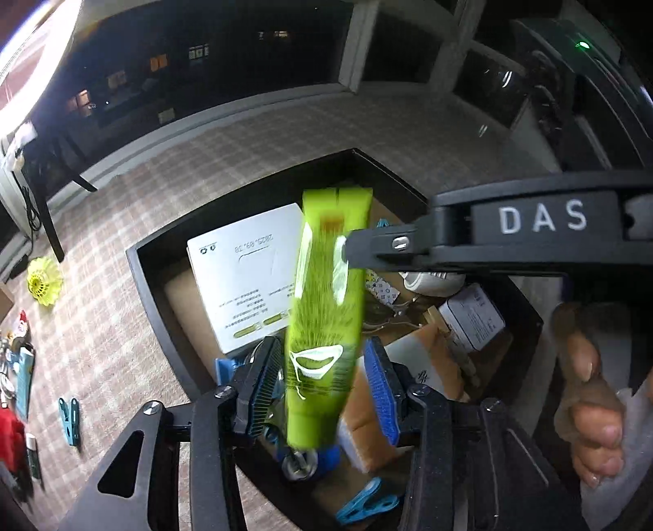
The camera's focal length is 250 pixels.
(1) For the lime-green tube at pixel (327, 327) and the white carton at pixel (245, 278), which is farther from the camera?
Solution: The white carton.
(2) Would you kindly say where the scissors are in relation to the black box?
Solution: The scissors are in the black box.
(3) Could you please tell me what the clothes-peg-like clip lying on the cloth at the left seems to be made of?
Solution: Blue plastic
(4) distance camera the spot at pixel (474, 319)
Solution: ~237 mm.
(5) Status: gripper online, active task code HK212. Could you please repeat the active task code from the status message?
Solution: HK212
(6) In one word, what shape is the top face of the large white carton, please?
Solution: Rectangular
